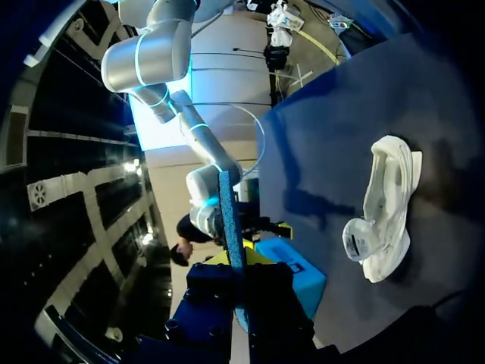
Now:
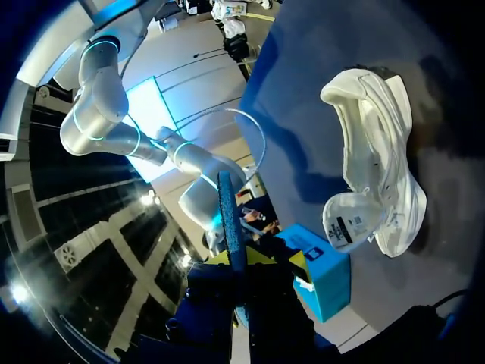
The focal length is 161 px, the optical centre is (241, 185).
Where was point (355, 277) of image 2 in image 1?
[325, 299]
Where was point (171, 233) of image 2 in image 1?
[142, 208]
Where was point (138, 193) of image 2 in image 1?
[124, 158]
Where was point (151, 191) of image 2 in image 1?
[136, 160]
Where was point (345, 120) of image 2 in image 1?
[375, 168]
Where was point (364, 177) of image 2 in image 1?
[372, 212]
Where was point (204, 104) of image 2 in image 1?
[223, 97]
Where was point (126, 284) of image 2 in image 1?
[83, 242]
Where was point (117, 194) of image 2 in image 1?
[103, 151]
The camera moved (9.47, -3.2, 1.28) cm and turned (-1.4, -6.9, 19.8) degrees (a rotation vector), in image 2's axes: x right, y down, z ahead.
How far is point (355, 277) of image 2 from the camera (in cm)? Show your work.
Match in image 1: (325, 299)
Lens distortion: too large to triangulate
Depth ≈ 34.8 cm
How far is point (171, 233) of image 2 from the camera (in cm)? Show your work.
Match in image 1: (142, 208)
Lens distortion: too large to triangulate
Depth ≈ 615.7 cm
